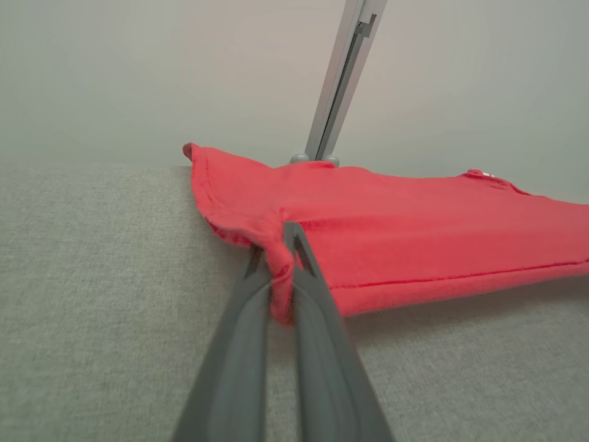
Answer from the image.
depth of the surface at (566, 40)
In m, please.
0.555
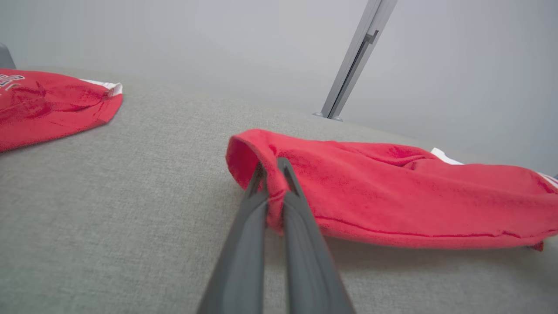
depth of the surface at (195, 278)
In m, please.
0.135
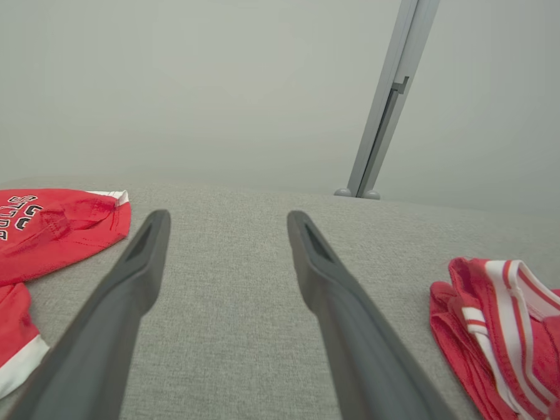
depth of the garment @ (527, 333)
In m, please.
0.211
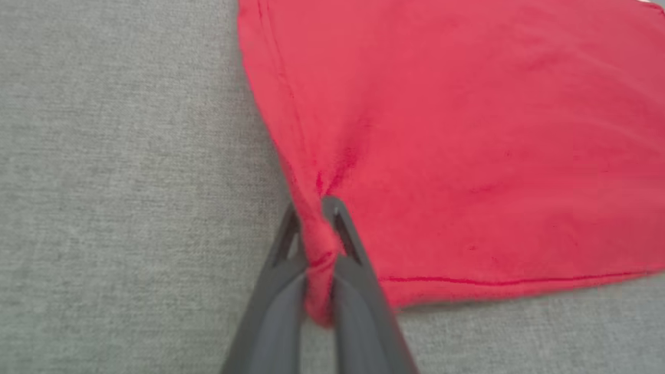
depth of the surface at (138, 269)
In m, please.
0.123
